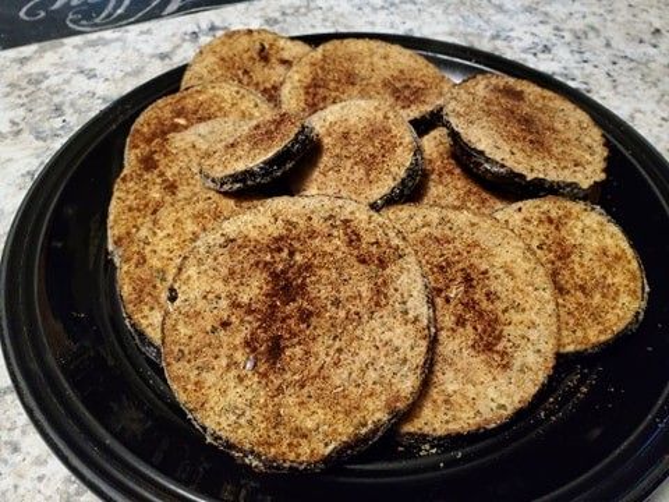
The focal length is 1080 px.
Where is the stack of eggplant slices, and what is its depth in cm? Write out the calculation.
Position in the image: (360, 247)
Edges: (109, 234), (640, 264)
Span in pixels = √((640 - 109)² + (264 - 234)²) = 532 px
Actual span ≈ 18.6 cm
Distance = focal length × actual span / span in pixels = 1080 × 18.6 / 532 = 37.8 cm
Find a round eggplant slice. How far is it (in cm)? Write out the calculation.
Position in the image: (297, 331)
Edges: (213, 439), (383, 219)
Span in pixels = √((383 - 213)² + (439 - 219)²) = 278 px
Actual span ≈ 9.0 cm
Distance = focal length × actual span / span in pixels = 1080 × 9.0 / 278 = 35.0 cm
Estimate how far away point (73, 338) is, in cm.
37.0
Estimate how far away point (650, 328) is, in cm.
38.1
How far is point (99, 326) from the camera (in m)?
0.378
